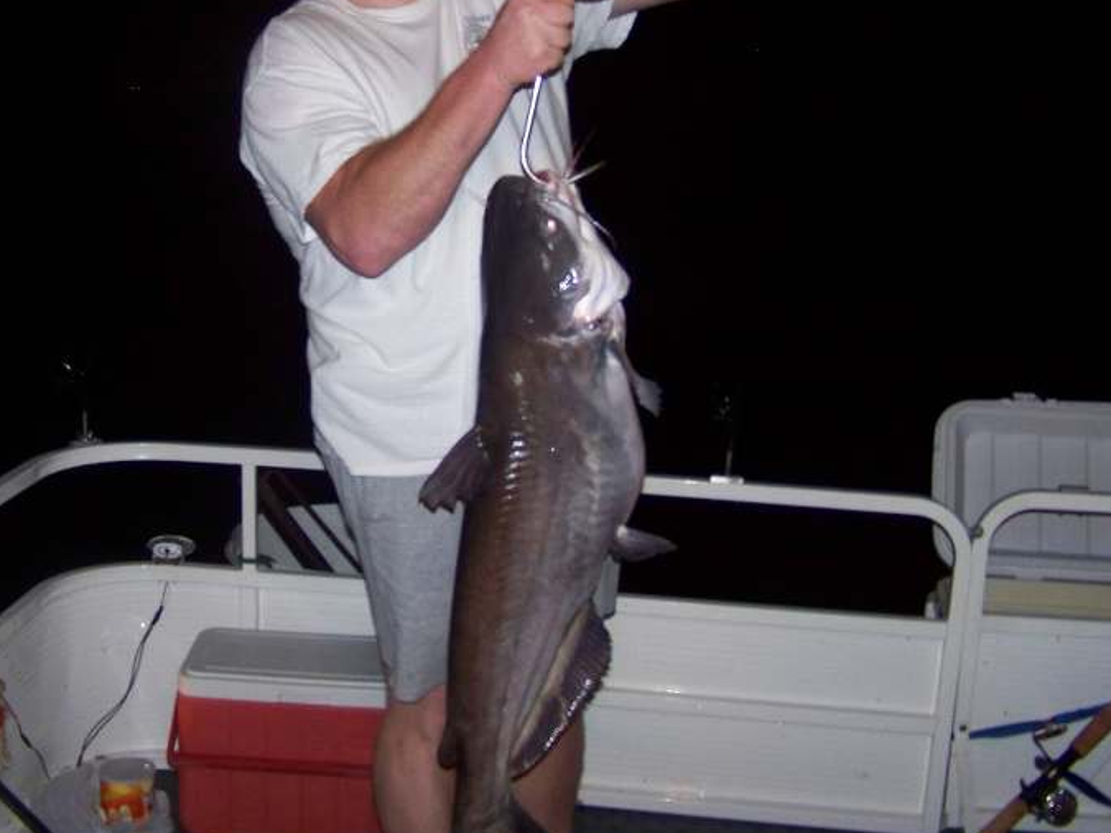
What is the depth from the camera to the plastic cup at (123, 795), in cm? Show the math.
Edges: (127, 756), (127, 825)
Physical span across the view ≈ 20.3 cm
Span in pixels = 825 - 756 = 69 px
Focal length ≈ 1080 px
Distance = focal length · physical span / span in pixels = 1080 · 20.3 / 69 = 317.7 cm
